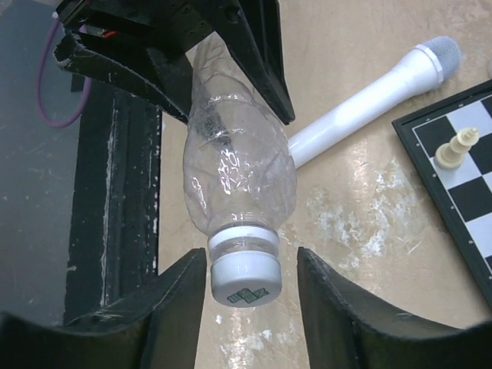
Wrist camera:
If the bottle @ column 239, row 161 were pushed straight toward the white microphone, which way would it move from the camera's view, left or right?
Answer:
right
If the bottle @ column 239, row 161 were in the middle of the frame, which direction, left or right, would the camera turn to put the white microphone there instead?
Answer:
right
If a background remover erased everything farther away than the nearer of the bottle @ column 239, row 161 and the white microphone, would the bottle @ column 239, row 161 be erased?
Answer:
no
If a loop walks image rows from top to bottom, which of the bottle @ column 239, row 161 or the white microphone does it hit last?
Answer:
the bottle
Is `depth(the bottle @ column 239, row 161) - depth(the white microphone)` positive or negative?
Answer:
negative
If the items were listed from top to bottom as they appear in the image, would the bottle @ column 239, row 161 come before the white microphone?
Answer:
no
